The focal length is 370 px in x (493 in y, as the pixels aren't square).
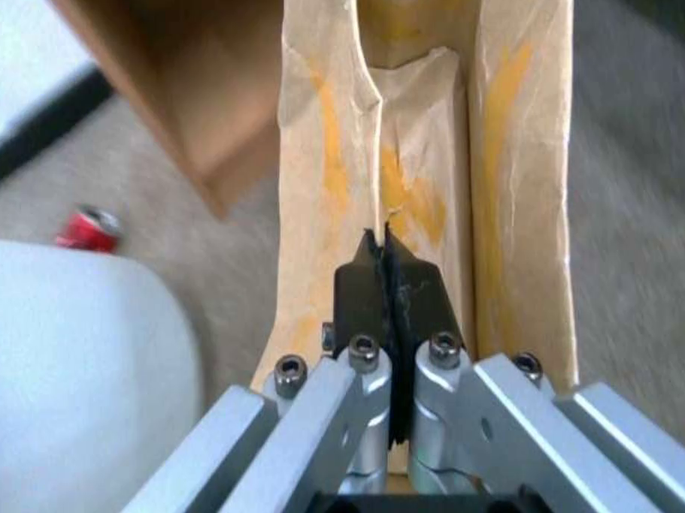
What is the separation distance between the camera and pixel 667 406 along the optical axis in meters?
0.327

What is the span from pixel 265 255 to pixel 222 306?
0.075 m

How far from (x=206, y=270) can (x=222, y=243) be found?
3.6cm

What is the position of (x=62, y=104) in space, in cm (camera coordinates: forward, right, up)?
(60.6, -46.6, 19.0)

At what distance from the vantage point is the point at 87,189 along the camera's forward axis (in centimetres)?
62.5

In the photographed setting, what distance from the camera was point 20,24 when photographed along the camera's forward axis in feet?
1.734

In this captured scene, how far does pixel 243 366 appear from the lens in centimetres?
44.3

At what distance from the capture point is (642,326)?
35.4cm

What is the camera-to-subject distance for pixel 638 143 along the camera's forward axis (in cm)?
42.2

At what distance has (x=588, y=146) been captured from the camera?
1.424 ft

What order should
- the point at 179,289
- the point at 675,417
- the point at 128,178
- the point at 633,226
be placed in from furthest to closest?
the point at 128,178, the point at 179,289, the point at 633,226, the point at 675,417

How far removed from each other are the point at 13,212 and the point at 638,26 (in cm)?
99.7

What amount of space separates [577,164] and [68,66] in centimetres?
75.2

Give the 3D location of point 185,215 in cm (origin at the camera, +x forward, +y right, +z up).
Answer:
(55.1, -23.7, 4.6)

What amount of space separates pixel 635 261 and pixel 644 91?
0.181m

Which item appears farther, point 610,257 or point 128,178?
point 128,178

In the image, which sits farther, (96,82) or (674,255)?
(96,82)

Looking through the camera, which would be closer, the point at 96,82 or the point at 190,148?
the point at 190,148

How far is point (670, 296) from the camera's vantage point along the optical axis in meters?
0.358

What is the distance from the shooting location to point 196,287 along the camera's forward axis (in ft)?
1.640

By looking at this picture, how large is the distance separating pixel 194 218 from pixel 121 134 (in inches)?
9.61

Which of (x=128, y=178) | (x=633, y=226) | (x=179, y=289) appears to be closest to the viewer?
(x=633, y=226)

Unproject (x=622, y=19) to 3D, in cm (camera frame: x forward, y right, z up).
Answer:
(47.4, 37.2, 23.6)
